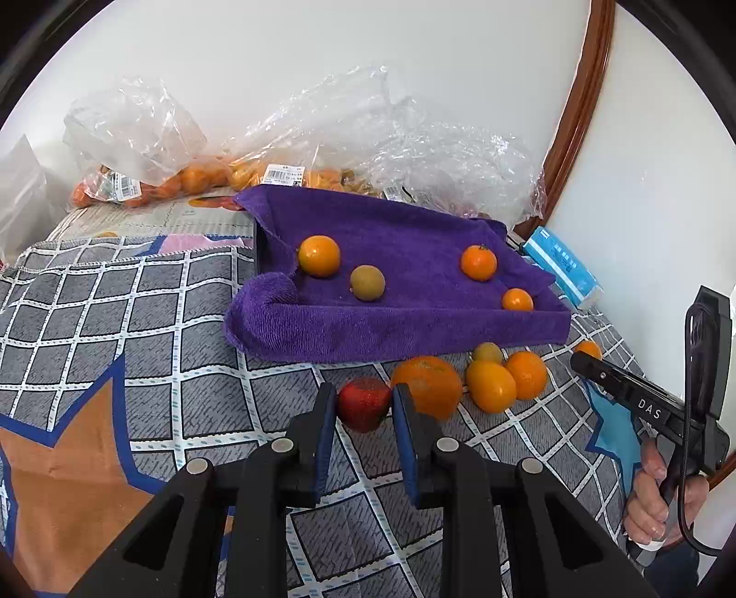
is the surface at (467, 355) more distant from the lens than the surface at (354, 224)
no

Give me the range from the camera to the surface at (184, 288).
0.174 meters

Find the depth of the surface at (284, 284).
0.152 meters

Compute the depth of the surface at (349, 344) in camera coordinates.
0.164 meters

